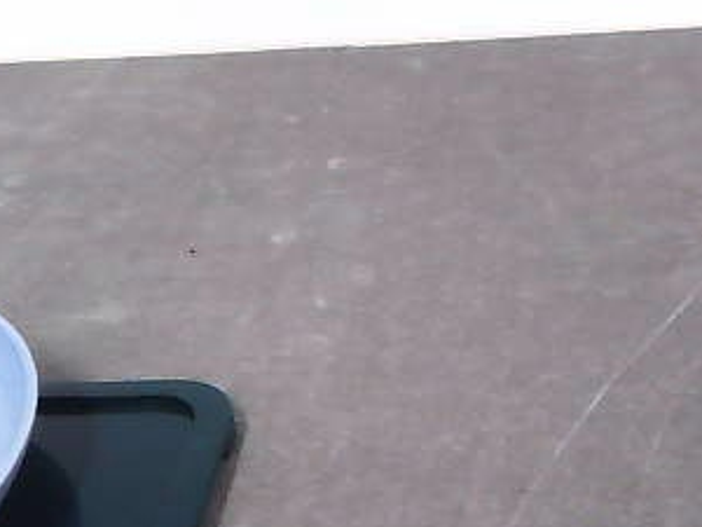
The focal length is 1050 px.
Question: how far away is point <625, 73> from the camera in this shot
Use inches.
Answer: Approximately 25 in.

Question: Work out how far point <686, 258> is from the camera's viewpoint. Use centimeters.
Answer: 43 cm.

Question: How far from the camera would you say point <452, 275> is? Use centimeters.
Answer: Roughly 43 cm.

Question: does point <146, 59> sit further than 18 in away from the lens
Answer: yes

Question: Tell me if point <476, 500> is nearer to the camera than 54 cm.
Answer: yes

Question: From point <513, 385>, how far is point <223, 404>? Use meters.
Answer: They're about 0.10 m apart.

